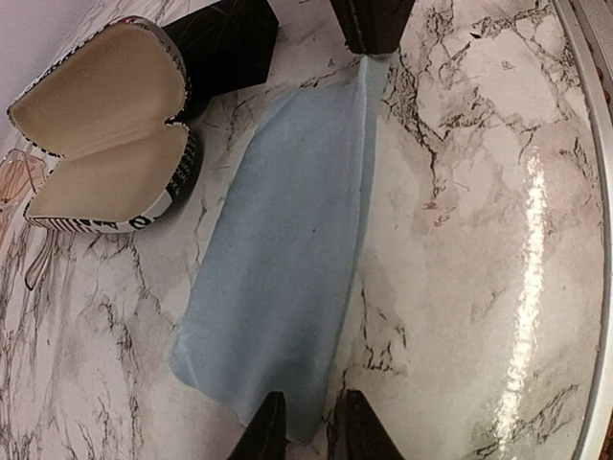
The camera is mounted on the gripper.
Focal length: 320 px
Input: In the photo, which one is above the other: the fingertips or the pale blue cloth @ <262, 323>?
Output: The pale blue cloth @ <262, 323> appears above the fingertips in the photo.
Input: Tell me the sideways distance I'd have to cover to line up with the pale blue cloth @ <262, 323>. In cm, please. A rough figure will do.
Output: Close to 2 cm left.
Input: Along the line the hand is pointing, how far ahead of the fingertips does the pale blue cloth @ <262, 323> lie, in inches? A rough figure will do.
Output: 1 in along the approach axis.
